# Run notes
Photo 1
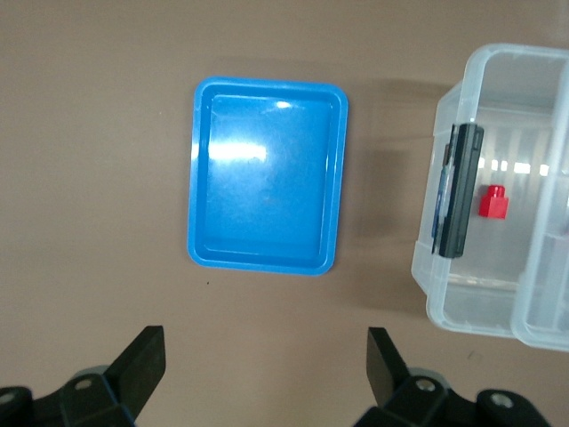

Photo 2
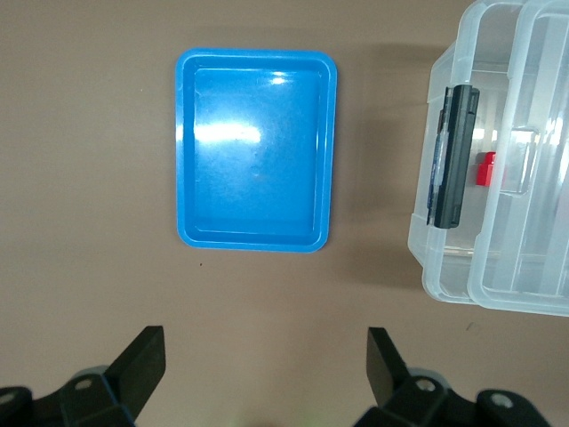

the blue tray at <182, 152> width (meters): 0.265
